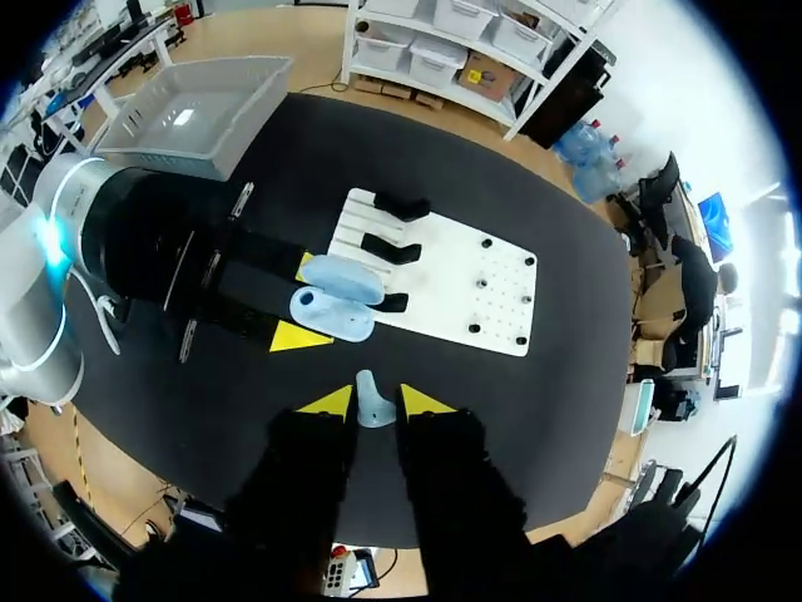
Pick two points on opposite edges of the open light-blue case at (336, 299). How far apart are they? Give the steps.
Actual size ≈ 4.3 cm
Edge pixels: (326, 333), (349, 260)
Apparent size = √((349 − 326)² + (333 − 260)²) = 77 px
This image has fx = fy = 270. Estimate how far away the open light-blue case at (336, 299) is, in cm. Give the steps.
Depth = focal length × actual size ÷ apparent size = 270 × 4.3 ÷ 77 = 15.1 cm
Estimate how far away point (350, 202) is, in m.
0.325
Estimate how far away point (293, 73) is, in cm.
128.0
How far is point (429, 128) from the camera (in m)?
0.390
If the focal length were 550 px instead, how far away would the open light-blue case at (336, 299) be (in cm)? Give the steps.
Depth = focal length × actual size ÷ apparent size = 550 × 4.3 ÷ 77 = 30.7 cm
